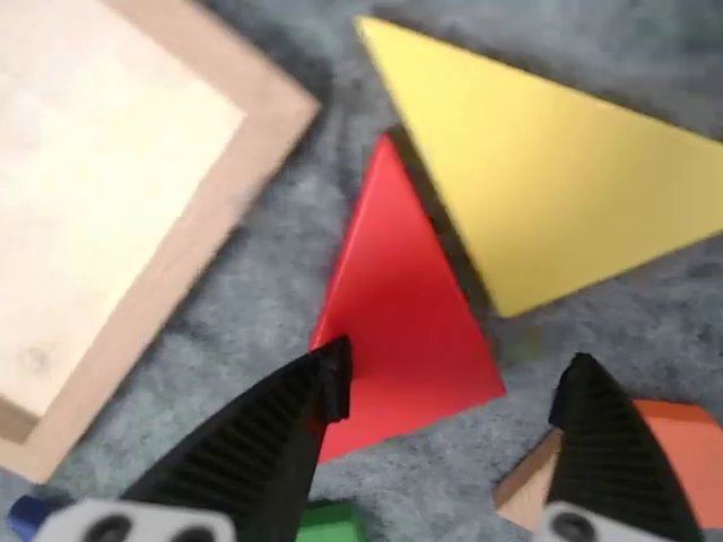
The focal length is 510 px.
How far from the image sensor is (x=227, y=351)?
0.126m

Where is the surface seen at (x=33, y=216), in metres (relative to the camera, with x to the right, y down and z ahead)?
(-0.073, -0.012, 0.110)

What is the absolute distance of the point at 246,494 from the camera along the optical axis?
0.257 feet

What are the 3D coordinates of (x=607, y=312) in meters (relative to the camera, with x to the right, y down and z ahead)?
(0.056, 0.010, 0.123)

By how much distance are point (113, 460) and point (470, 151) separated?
0.124 meters

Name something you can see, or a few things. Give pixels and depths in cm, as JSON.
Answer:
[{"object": "red triangle", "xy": [401, 328], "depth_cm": 11.7}, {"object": "yellow triangle", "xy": [542, 192], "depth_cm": 10.2}, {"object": "tray", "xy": [216, 216], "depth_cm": 10.2}]

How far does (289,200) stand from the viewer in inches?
4.34

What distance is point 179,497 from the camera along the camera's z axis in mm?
76

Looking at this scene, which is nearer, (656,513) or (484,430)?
(656,513)

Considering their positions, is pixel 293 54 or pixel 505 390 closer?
pixel 293 54

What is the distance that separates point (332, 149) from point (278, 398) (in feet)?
0.170

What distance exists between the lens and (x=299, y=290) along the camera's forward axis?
120 mm

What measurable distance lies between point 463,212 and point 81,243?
83 millimetres

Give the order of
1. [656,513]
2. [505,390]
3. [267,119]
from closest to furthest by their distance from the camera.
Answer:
[656,513], [267,119], [505,390]

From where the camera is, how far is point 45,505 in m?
0.143

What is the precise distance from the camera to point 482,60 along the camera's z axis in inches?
3.61

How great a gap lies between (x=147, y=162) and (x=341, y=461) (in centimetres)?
9.1

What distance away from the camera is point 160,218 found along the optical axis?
0.111m
